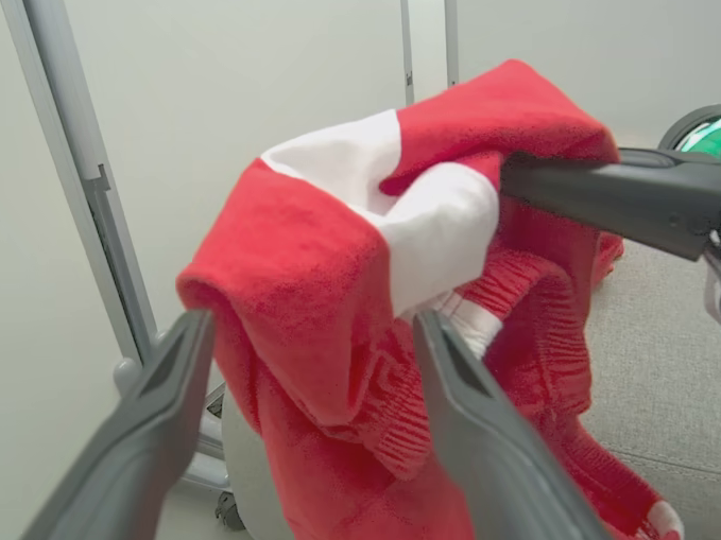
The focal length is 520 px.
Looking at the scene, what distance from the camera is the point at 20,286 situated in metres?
0.557

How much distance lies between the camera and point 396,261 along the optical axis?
114mm

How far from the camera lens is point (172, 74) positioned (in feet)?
2.406

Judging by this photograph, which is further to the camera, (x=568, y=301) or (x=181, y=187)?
(x=181, y=187)

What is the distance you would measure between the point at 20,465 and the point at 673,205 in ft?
2.260

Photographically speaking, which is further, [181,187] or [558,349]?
[181,187]

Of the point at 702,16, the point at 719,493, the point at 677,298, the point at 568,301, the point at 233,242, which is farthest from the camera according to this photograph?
the point at 702,16

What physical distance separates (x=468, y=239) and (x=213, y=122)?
0.775 metres

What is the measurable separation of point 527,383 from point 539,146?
0.076 m

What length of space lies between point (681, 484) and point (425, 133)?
317 millimetres

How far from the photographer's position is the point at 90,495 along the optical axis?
0.063 meters

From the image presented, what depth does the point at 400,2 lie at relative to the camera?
1421mm

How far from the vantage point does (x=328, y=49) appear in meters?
1.118

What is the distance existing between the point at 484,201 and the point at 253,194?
0.053 meters

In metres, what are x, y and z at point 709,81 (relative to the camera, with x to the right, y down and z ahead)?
(0.710, -0.385, 1.088)

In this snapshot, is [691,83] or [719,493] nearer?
[719,493]

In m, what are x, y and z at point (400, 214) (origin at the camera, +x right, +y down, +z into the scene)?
(0.009, -0.012, 0.116)

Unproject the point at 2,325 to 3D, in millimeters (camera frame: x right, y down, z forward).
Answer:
(-396, 61, 542)

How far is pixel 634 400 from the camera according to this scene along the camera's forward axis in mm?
363

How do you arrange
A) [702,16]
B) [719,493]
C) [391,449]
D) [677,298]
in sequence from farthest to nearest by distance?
[702,16]
[677,298]
[719,493]
[391,449]

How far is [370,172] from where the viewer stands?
125 mm

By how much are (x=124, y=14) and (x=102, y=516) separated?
744mm

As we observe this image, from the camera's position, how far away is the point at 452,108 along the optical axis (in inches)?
5.40
